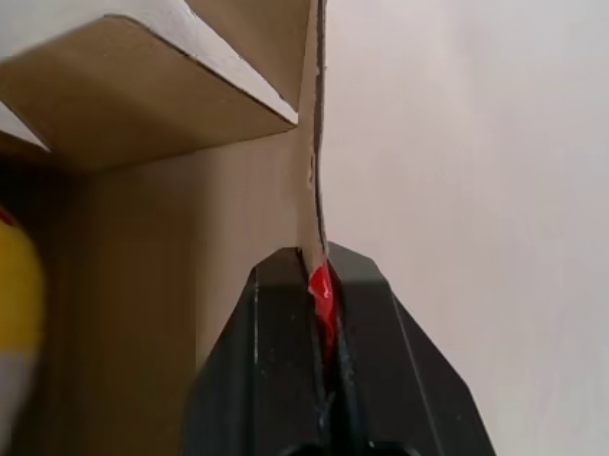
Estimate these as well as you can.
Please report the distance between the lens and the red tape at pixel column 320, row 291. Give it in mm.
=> 72 mm
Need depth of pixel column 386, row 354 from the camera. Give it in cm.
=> 6.5 cm
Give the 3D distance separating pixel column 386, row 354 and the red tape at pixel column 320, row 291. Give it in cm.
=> 1.2 cm
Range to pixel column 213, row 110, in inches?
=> 5.1 in
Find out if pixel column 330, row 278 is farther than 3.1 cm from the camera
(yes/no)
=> Yes
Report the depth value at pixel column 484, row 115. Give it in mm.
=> 186 mm
